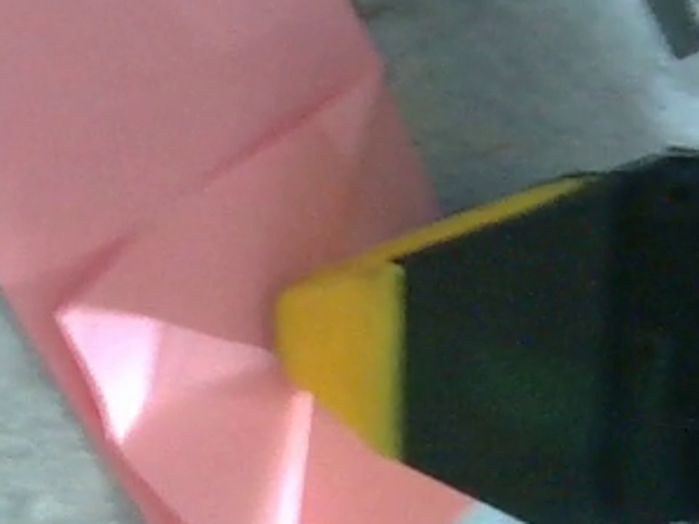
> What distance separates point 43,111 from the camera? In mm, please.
It's 156 mm away.
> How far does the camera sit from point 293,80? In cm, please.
That's 18.9 cm.
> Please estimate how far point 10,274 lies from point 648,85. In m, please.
About 0.183 m.
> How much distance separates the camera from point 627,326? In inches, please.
Roughly 6.1 in from the viewpoint.
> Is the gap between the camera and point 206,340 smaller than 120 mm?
no
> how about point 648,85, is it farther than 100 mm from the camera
yes
